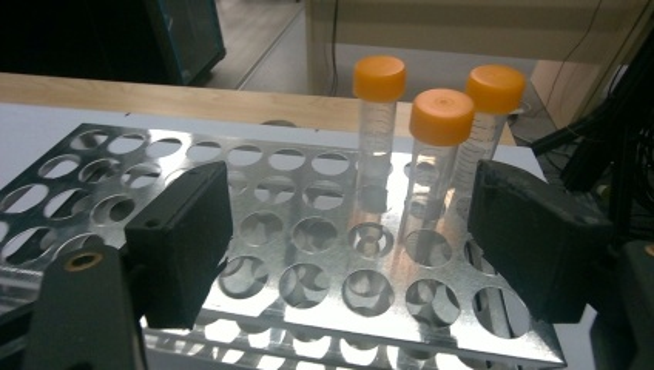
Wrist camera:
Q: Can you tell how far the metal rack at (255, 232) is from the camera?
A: 143 millimeters.
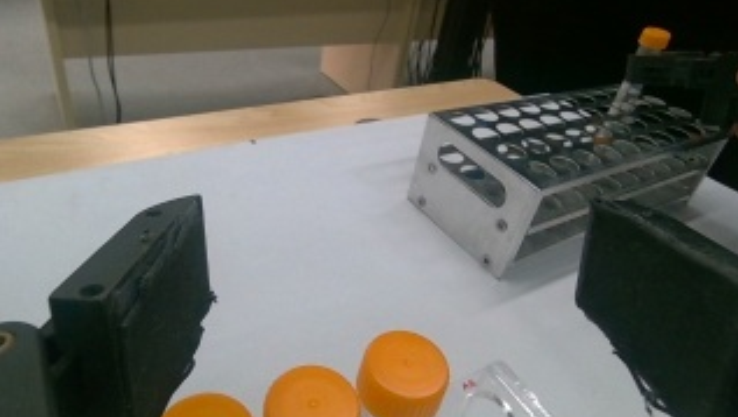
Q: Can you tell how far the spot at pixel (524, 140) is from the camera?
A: 346 millimeters.
